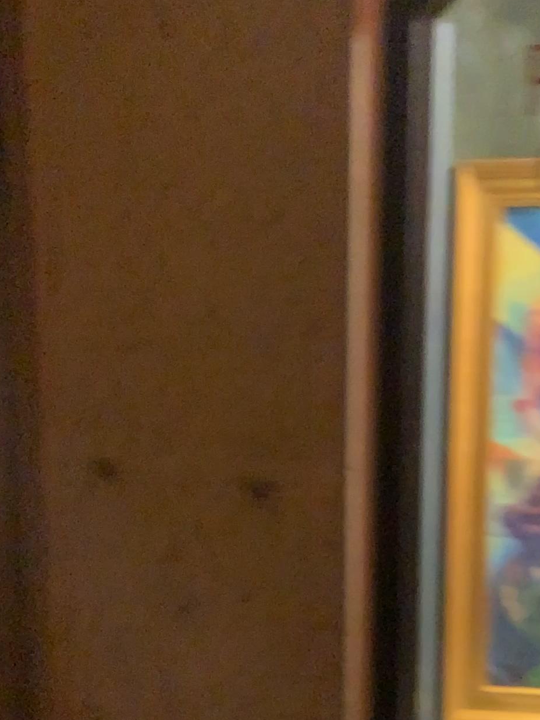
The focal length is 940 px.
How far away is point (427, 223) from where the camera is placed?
130 cm

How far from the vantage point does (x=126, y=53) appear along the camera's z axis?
136cm

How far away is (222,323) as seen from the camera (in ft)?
4.33

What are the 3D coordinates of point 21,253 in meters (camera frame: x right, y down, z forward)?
(-0.39, -0.17, 1.48)

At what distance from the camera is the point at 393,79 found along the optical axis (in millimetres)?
1203

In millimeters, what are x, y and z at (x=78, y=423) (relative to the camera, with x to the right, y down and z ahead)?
(-302, 101, 1480)

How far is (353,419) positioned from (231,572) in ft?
1.02

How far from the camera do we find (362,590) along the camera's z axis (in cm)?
126

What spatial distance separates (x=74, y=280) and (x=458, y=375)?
2.03ft

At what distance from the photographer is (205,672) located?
4.59ft

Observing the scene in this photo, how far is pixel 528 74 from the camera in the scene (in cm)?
137

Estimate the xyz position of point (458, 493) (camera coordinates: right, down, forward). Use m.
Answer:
(0.30, 0.22, 1.51)

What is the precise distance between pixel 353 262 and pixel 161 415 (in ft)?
1.25

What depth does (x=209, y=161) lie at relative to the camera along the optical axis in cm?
131

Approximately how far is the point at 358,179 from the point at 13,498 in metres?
0.80

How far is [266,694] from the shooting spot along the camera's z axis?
4.42ft

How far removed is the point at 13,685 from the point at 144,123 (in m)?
0.96
